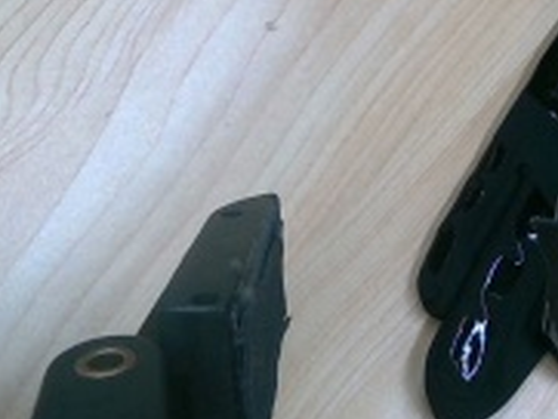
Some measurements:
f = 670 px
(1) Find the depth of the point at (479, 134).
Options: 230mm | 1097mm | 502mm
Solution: 230mm
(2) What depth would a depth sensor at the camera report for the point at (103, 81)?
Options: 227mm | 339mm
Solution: 227mm
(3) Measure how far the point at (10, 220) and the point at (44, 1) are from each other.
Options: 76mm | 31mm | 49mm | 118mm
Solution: 76mm
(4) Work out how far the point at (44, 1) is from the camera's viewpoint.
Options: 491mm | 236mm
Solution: 236mm
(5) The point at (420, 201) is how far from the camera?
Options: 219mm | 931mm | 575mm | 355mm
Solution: 219mm
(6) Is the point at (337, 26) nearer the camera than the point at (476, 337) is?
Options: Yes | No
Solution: No
